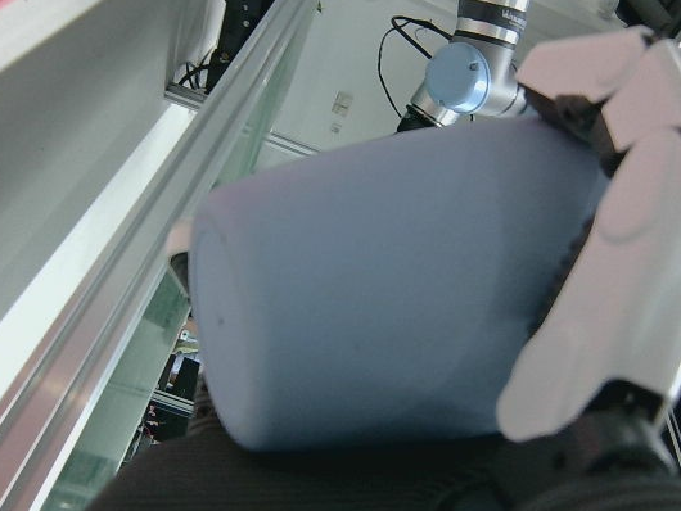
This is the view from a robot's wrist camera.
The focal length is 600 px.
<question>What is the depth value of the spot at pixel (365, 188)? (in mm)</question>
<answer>About 76 mm</answer>
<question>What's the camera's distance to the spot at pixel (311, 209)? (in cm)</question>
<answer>About 7.4 cm</answer>
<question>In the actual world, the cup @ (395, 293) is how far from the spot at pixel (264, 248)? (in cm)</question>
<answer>About 1.7 cm</answer>
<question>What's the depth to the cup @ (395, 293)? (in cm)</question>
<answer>About 7.1 cm</answer>
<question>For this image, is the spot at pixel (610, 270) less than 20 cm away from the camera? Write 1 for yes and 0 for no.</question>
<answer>1</answer>
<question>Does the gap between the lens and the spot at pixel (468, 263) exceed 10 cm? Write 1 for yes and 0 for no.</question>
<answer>0</answer>
